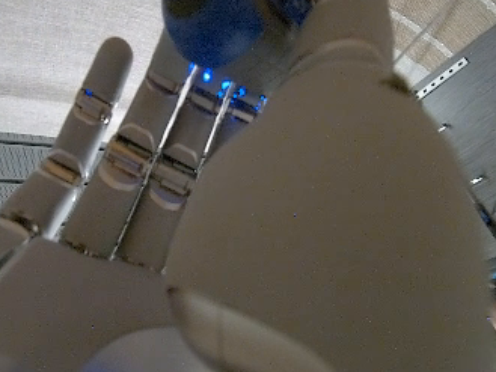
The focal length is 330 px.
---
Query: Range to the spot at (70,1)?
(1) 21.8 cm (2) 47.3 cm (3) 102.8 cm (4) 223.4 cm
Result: (2)
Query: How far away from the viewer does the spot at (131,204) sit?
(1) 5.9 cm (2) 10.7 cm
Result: (2)
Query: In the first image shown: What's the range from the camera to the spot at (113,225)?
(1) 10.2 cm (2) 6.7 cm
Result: (1)
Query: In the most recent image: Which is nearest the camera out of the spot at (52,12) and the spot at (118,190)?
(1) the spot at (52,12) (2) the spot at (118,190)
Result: (2)
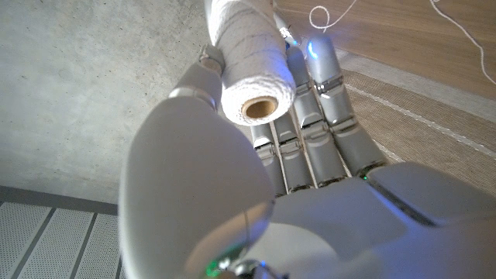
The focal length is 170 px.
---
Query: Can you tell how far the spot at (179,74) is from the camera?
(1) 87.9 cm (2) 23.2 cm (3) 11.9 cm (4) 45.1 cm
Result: (1)
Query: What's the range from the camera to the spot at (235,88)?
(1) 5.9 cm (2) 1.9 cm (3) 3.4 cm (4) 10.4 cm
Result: (4)
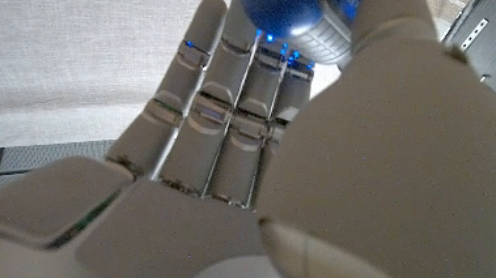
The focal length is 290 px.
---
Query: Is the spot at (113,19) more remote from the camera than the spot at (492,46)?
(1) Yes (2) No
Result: (2)
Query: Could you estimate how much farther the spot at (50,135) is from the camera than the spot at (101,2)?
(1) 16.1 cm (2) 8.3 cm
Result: (1)
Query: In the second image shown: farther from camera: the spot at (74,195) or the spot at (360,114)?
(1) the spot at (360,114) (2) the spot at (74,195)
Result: (2)
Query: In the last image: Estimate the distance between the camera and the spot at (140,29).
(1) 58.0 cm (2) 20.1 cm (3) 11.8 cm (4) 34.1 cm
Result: (1)
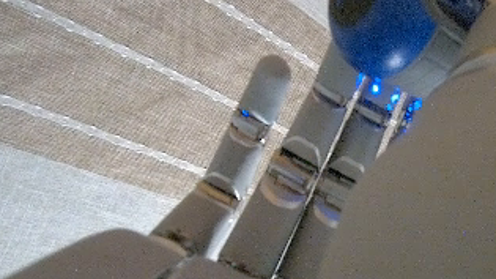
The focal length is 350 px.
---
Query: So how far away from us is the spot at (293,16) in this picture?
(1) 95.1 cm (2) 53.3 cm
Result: (2)
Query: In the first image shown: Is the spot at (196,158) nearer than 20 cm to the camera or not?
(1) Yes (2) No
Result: (1)
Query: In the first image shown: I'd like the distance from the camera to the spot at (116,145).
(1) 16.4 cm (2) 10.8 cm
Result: (2)
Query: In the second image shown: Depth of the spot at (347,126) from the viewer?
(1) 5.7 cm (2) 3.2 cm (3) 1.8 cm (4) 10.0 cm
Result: (4)
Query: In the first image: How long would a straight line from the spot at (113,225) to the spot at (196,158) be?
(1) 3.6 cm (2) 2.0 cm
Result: (1)
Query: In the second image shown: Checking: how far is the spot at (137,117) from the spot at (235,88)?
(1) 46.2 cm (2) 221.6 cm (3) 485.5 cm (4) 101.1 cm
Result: (4)
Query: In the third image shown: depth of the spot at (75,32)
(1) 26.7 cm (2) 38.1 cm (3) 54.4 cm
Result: (3)
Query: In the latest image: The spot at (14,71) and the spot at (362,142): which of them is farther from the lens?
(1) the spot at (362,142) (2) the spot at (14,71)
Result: (2)
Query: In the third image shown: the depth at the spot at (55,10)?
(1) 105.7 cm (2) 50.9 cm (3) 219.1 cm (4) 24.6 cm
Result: (2)
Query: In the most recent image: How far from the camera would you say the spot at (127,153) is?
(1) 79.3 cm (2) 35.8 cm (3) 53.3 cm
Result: (3)
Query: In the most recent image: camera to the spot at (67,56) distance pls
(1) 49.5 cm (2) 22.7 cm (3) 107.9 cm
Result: (1)
